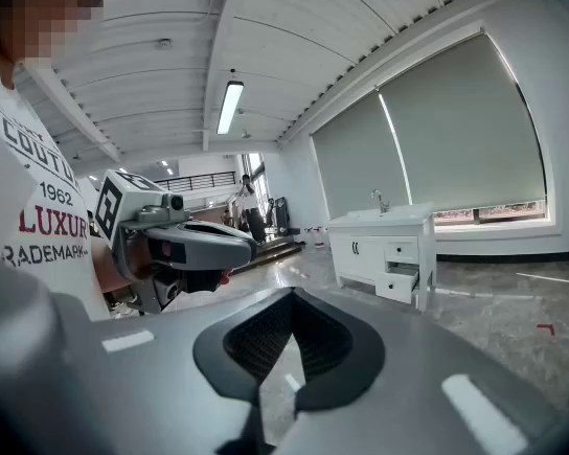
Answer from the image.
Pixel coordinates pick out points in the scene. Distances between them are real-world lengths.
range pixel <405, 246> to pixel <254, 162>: 5.31m.
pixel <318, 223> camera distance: 3.66m.
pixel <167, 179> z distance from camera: 4.41m.
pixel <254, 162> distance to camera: 5.30m.
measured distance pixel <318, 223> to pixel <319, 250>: 0.65m.
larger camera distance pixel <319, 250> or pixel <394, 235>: Pixel <319, 250>.
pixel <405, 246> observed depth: 1.05m.
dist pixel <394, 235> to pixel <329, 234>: 0.77m.
